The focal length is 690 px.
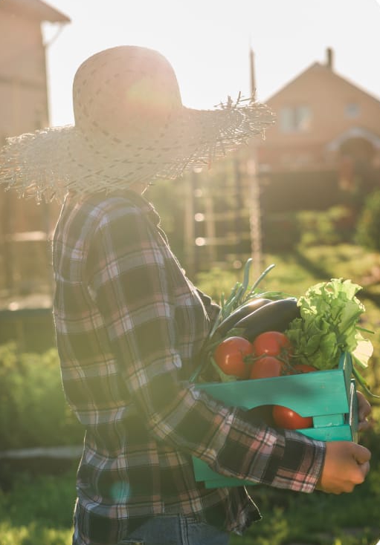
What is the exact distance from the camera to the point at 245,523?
1608 millimetres

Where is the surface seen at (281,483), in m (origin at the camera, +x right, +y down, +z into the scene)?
(0.18, 0.42, 1.37)

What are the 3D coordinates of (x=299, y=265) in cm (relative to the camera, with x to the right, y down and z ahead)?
(167, -11, 1051)

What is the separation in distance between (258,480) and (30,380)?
3.97 metres

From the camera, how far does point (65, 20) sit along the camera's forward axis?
893 centimetres

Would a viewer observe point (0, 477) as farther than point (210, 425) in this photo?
Yes

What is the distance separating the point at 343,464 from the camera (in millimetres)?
1362

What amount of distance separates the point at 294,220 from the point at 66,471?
30.2 ft

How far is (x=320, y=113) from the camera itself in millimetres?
24033

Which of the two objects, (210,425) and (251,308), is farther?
(251,308)

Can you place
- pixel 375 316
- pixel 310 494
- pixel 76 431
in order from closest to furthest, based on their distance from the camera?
1. pixel 310 494
2. pixel 76 431
3. pixel 375 316

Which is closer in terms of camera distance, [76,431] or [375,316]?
[76,431]

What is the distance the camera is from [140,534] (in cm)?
145

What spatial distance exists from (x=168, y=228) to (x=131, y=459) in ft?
33.9

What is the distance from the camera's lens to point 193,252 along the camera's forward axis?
30.2 ft

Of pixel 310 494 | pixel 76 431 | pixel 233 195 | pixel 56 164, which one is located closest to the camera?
pixel 56 164

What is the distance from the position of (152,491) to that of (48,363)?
4005mm

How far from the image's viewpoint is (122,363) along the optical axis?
4.39ft

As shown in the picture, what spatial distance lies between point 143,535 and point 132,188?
74cm

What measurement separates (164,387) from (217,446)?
6.3 inches

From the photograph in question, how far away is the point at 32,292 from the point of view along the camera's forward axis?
7650mm

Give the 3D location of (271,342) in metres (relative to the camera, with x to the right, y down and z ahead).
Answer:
(0.18, 0.16, 1.53)

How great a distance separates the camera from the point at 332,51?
25.4 metres
